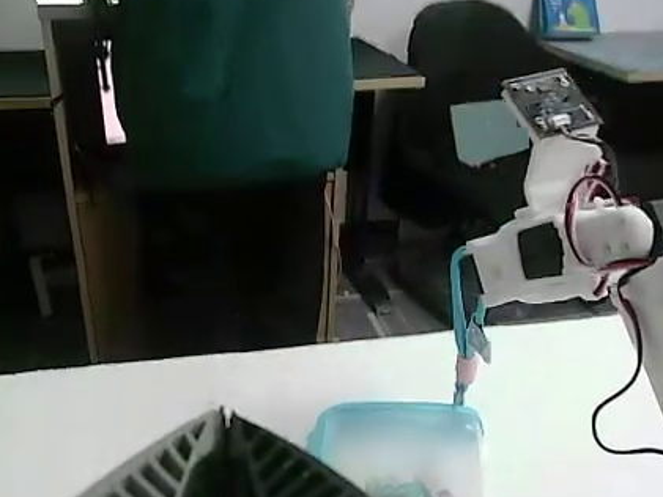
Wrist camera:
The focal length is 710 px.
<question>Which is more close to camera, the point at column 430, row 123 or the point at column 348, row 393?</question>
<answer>the point at column 348, row 393</answer>
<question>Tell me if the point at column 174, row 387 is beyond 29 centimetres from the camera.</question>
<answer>yes</answer>
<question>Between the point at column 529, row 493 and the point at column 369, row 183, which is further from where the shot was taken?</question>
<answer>The point at column 369, row 183 is farther.</answer>
